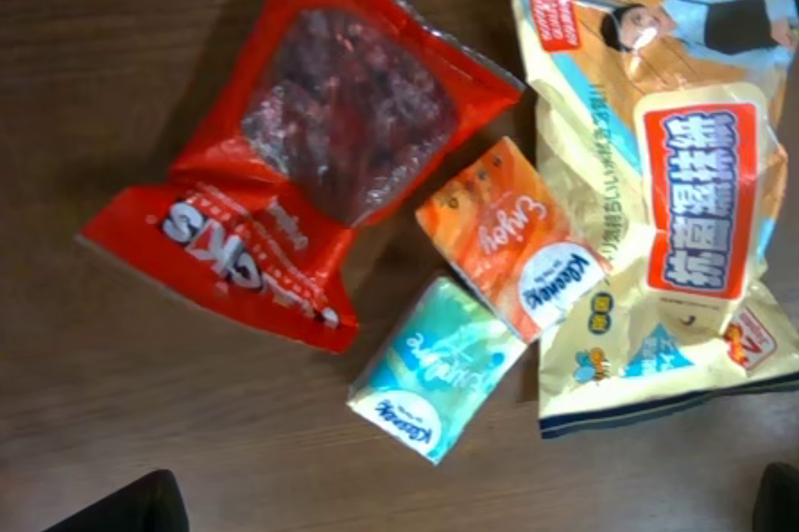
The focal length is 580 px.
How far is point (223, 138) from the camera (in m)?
0.24
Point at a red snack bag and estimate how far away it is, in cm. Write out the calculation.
Position in the image: (359, 95)
Edges: (203, 305), (407, 9)
Apparent size = √((407 - 203)² + (305 - 9)²) = 359 px
True size ≈ 14.9 cm
Depth = focal length × true size / apparent size = 580 × 14.9 / 359 = 24.1 cm
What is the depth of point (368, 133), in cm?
23.3
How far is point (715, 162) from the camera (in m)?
0.24
